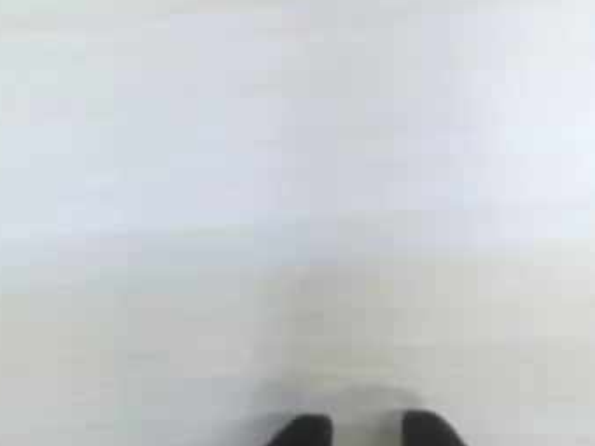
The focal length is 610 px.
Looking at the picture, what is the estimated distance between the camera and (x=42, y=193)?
13.4 centimetres

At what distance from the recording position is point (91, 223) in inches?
5.24

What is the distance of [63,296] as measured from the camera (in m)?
0.131

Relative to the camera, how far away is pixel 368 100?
128 mm

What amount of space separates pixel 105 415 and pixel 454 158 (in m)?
0.093

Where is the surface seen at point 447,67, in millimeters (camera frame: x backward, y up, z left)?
(-127, 32, -31)

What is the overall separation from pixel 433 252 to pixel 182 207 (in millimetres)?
54

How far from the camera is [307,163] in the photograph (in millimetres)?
129

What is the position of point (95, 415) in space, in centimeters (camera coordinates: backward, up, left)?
(-13.1, -4.2, 4.4)

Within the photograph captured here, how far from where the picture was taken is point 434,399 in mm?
126

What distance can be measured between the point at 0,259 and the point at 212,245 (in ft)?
0.155

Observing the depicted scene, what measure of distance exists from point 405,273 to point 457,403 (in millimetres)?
29

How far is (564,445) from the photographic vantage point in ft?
0.403

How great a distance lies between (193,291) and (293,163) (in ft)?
0.115

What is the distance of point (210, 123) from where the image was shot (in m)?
0.131

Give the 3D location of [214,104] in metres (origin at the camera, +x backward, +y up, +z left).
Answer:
(-0.131, 0.026, 0.018)

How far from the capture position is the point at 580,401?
0.123 m

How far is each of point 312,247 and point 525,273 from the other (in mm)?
44
